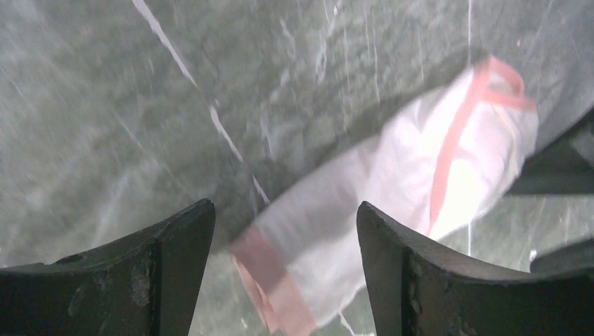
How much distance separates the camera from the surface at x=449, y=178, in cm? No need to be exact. 19
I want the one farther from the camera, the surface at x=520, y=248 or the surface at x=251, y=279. surface at x=520, y=248
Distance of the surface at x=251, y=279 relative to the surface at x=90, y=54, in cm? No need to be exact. 13
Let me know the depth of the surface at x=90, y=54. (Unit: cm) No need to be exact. 12
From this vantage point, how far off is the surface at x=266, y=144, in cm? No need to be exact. 16
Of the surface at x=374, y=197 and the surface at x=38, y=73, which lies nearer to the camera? surface at x=38, y=73
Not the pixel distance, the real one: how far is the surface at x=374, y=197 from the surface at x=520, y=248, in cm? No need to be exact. 17
